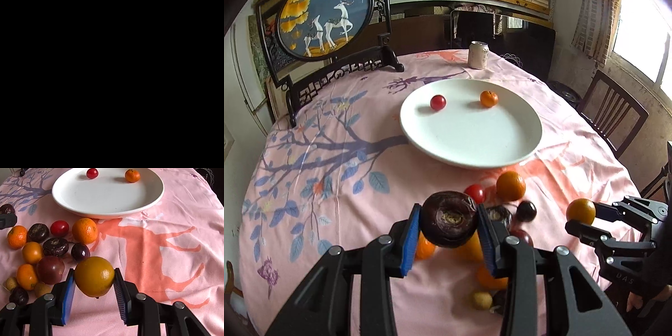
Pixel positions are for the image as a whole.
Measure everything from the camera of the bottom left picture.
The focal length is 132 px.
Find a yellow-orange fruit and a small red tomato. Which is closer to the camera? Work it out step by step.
Yellow-orange fruit: pixel (94, 276), depth ≈ 10.2 cm
Small red tomato: pixel (92, 173), depth ≈ 31.8 cm
Comparison: 10.2 < 31.8
Closer: yellow-orange fruit
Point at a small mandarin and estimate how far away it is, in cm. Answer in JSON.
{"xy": [132, 176], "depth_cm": 28.4}
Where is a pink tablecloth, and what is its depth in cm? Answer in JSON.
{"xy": [171, 249], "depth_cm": 18.1}
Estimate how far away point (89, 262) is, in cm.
10.9
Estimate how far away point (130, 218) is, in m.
0.23
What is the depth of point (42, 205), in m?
0.30
